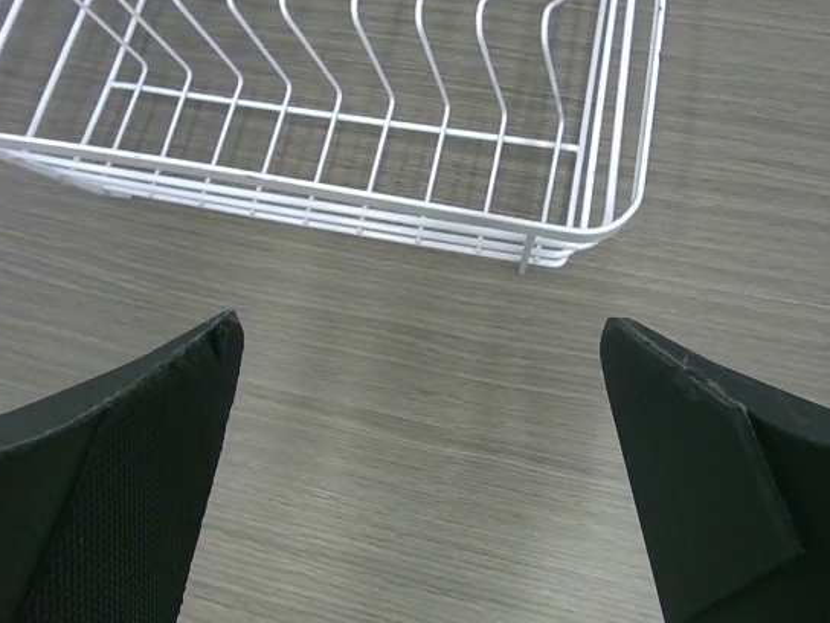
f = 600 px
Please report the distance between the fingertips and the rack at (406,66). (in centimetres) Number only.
24.0
